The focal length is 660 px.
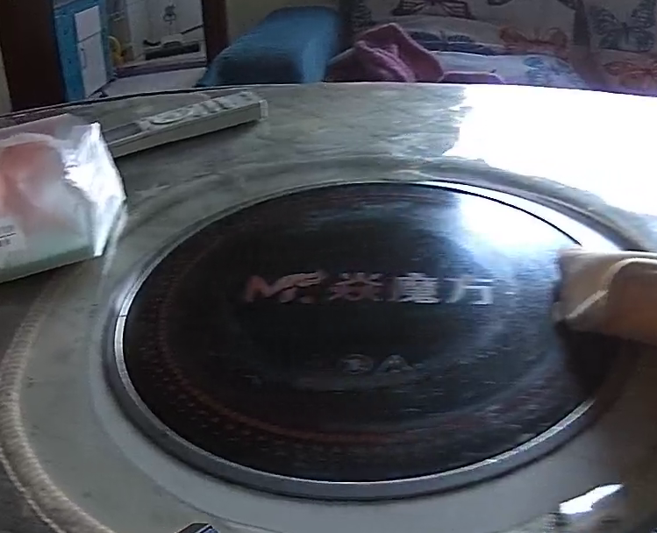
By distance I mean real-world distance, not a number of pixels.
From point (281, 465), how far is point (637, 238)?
22.1 centimetres

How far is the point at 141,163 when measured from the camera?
0.45 m

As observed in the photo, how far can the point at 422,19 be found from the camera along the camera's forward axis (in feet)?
5.44

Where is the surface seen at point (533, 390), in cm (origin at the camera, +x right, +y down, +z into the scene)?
(7.5, 4.5, 22.9)

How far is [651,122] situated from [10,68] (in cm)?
227.5

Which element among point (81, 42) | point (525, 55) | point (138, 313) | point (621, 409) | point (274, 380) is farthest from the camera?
point (81, 42)

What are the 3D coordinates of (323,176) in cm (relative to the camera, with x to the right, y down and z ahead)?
(-0.4, -5.6, 40.3)

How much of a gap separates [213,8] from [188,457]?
1996mm

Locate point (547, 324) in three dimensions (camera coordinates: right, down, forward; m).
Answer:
(0.091, 0.023, 0.262)

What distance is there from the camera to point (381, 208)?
0.36 metres

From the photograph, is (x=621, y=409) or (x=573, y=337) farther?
(x=573, y=337)

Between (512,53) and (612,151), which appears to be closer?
(612,151)

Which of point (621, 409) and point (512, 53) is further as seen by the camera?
point (512, 53)

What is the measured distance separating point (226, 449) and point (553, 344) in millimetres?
134

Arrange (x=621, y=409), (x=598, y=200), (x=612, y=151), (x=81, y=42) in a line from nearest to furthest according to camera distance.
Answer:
1. (x=621, y=409)
2. (x=598, y=200)
3. (x=612, y=151)
4. (x=81, y=42)

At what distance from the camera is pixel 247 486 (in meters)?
0.20

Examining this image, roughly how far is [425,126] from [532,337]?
0.827 ft

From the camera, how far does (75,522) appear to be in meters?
0.19

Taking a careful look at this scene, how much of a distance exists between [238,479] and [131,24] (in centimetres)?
428.3

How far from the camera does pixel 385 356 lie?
0.834ft

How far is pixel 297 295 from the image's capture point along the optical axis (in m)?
0.29

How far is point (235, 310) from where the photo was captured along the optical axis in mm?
289

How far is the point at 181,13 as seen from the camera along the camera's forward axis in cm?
403.6
